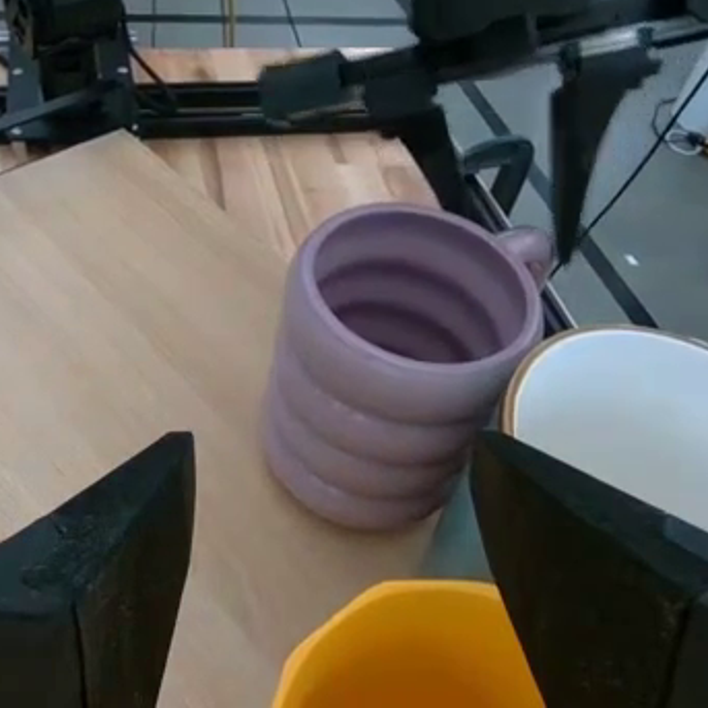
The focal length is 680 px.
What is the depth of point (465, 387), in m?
0.204
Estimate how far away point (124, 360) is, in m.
0.320
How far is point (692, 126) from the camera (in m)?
2.495
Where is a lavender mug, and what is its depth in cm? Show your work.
Pixel: (413, 325)
Opposite edges: (370, 528), (433, 211)
Span in pixels = sqrt((433 - 370)**2 + (528 - 211)**2) = 323 px
True span ~ 12.6 cm
Distance from the camera = focal length * true span / span in pixels = 680 * 12.6 / 323 = 26.5 cm
